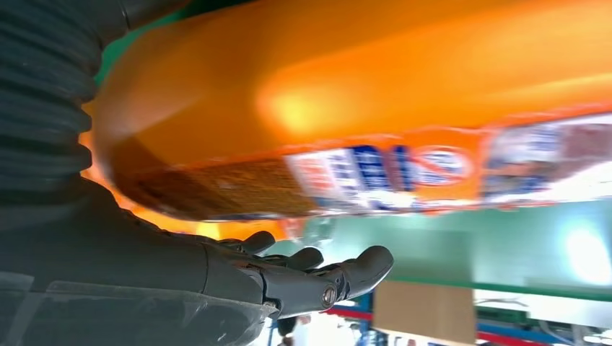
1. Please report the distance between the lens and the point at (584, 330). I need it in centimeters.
170 cm.
